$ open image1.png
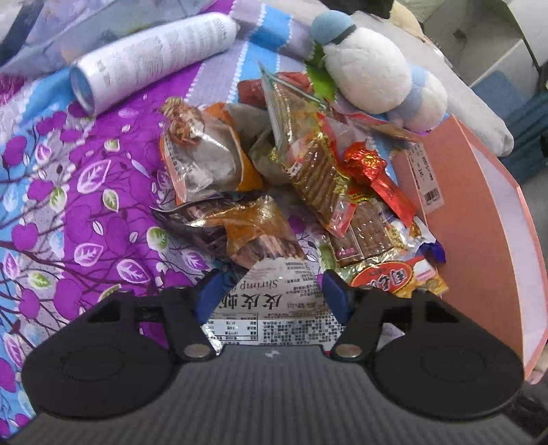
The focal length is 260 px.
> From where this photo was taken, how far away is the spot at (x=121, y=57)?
approx. 6.2 inches
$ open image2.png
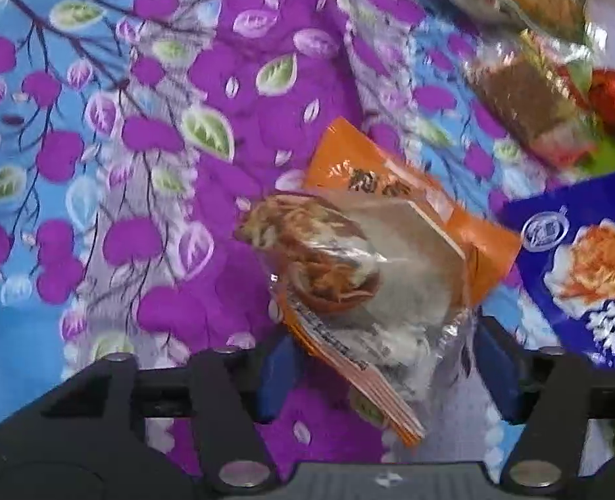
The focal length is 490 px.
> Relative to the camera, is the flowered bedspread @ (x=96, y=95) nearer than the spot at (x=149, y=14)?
yes
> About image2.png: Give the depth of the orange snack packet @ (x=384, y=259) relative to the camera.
approx. 5.3 inches
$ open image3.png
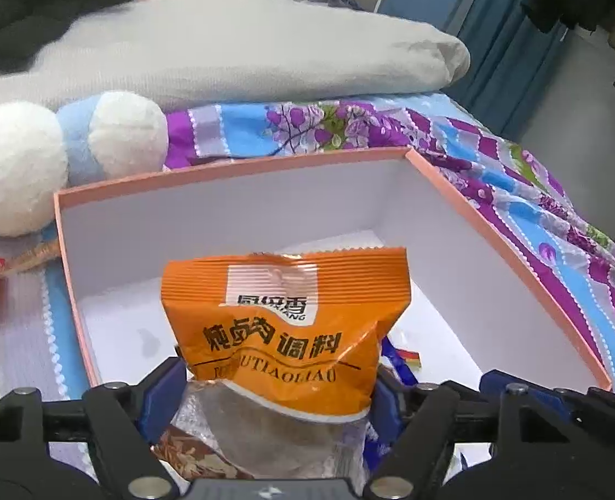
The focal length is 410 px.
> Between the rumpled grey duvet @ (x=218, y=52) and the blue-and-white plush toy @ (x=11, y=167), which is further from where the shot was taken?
the rumpled grey duvet
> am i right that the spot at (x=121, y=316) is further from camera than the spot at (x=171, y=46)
no
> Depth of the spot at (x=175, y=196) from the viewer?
approx. 11.5 inches
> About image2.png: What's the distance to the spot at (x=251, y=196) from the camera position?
approx. 8.0 inches
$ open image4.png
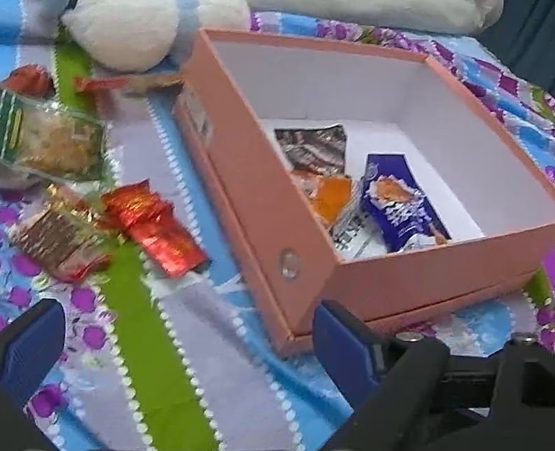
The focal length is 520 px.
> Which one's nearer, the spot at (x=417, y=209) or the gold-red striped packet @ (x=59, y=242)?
the gold-red striped packet @ (x=59, y=242)
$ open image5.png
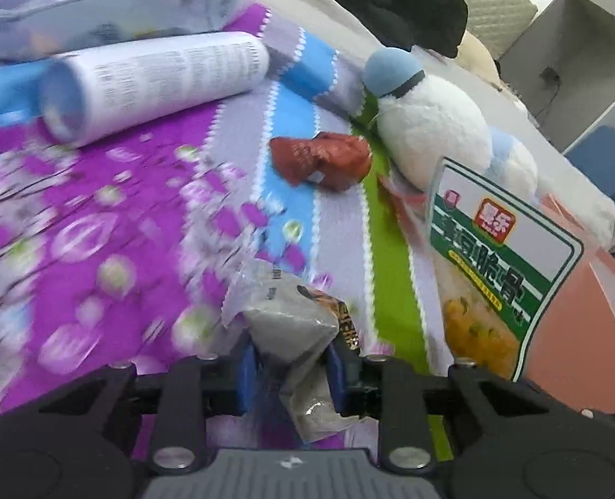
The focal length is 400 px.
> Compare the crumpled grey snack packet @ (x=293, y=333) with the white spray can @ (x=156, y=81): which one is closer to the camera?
the crumpled grey snack packet
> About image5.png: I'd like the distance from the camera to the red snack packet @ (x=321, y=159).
approx. 11.6 inches
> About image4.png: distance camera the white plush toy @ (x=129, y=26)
approx. 21.7 inches
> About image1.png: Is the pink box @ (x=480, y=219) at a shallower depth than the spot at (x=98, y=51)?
no
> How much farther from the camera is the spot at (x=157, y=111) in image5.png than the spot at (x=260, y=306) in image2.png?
2.3 inches
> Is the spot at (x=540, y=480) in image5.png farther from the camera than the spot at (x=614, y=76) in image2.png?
no
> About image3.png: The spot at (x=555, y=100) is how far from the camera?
approx. 74.9 inches
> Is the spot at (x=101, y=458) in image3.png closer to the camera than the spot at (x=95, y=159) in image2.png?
yes
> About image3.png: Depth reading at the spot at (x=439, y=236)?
approx. 15.7 inches
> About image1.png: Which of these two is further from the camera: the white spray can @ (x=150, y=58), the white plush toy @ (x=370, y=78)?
the white plush toy
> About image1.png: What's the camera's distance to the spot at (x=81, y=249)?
approx. 5.1 inches
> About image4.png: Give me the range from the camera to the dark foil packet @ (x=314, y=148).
approx. 20.8 inches
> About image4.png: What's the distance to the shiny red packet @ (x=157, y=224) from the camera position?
approx. 17.3 inches
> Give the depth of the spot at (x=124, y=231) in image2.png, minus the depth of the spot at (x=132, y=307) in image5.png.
1.1 inches
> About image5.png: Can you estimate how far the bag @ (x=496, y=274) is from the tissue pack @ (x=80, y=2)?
approx. 10.8 inches
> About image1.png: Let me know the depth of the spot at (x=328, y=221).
approx. 8.4 inches
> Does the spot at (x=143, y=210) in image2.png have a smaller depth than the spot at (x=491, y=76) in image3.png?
yes
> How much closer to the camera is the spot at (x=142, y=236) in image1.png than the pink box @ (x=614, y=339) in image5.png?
3.2 inches
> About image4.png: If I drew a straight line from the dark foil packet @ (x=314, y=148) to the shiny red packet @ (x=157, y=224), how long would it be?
approx. 7.2 inches
